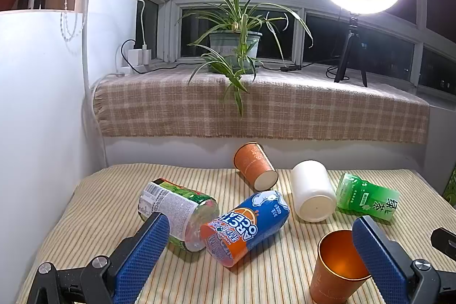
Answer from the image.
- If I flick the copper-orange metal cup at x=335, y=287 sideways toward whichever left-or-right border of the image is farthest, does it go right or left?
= left
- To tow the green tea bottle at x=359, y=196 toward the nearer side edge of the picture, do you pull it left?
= no
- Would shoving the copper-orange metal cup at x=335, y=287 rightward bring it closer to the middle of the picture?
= no
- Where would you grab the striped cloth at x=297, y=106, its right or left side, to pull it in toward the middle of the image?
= left
